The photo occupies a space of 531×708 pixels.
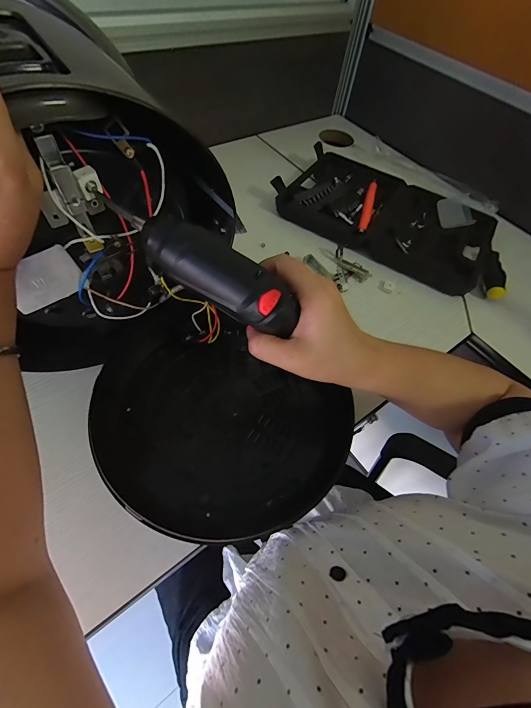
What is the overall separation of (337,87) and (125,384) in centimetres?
83.1

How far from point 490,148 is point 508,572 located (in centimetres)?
66.1

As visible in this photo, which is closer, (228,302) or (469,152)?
(228,302)

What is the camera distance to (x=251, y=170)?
0.618 m

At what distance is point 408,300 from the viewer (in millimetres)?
474

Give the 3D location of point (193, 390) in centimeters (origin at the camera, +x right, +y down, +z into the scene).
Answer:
(-8.1, 4.1, 35.8)

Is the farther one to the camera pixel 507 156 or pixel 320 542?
pixel 507 156

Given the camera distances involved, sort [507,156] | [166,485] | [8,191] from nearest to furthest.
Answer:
[8,191] < [166,485] < [507,156]

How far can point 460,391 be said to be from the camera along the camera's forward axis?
1.002ft

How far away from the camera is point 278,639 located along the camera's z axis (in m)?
0.185

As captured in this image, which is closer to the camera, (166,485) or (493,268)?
(166,485)

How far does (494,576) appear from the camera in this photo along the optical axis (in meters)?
0.179

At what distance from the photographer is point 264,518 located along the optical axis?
0.966 ft

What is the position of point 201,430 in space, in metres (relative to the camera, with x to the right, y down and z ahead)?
(-0.069, 0.082, 0.339)

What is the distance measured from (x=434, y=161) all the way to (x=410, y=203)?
20.4 cm

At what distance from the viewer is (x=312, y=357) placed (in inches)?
8.86

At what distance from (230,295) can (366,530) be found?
0.206 metres

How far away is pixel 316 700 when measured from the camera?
0.487 ft

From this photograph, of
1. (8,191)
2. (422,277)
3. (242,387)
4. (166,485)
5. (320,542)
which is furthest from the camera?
(422,277)

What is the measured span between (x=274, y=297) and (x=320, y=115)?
0.812m

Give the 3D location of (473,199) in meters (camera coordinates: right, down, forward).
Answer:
(0.398, -0.297, 0.607)

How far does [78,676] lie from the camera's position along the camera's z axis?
0.165 metres

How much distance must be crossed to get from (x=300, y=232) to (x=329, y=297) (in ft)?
1.138
